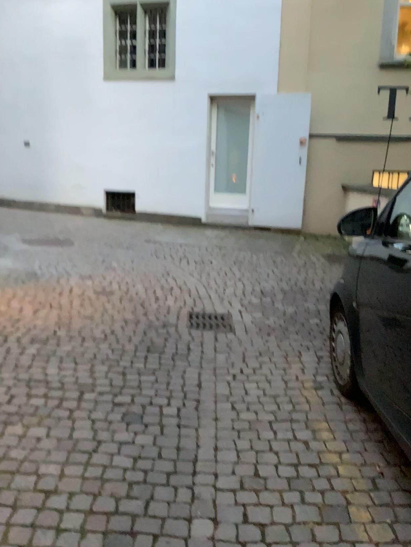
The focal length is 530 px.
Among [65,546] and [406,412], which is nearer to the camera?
[65,546]

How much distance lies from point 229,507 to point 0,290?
3.34m

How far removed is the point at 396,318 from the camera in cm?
212

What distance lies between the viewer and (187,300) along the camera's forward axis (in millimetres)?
4806

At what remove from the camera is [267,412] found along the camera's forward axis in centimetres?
285

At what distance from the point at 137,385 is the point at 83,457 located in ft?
2.56

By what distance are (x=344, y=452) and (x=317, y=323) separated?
75.8 inches

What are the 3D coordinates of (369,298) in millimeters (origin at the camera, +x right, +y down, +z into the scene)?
(705, 107, 2310)

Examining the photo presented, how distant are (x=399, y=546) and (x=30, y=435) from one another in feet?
5.29

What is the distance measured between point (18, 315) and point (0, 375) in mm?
1109

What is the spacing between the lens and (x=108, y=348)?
141 inches

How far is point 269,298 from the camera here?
5.01 m

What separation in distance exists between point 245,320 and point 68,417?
78.6 inches

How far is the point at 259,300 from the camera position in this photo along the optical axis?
4.92m

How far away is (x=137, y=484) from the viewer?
2177 mm

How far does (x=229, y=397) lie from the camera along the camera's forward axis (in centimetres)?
300

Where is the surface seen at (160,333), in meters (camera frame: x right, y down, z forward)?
(-0.34, 0.44, 3.95)

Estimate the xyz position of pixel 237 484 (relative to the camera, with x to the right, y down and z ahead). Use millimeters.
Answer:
(133, 879, 2225)

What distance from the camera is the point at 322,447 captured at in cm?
251
